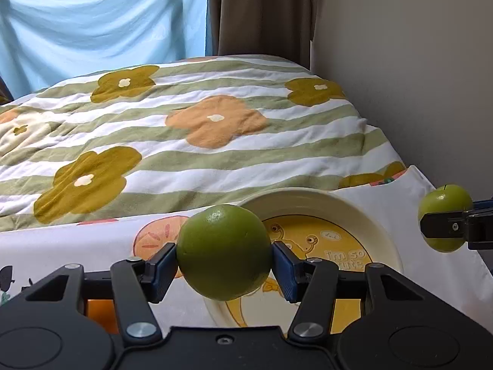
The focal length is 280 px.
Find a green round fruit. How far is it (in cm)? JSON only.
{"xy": [224, 247], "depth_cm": 12.5}
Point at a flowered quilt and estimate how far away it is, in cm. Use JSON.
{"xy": [197, 132], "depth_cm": 77.2}
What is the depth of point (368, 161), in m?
0.666
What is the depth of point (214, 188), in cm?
62.6
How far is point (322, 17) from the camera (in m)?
1.120
